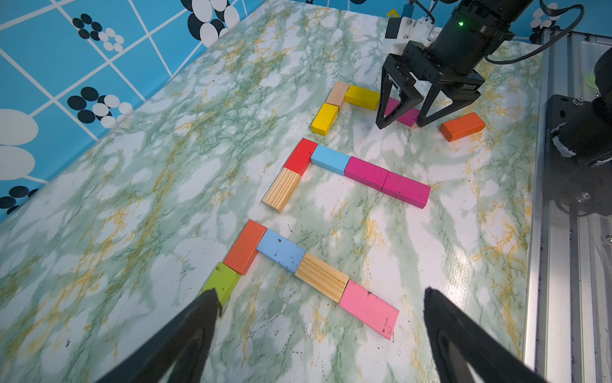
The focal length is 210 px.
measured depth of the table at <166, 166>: 37.4 centimeters
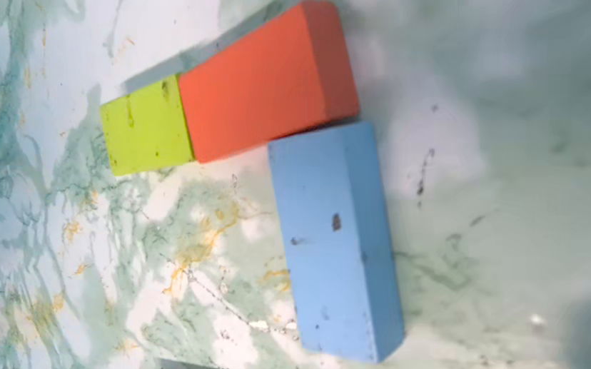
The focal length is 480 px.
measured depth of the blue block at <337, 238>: 12.7 centimeters
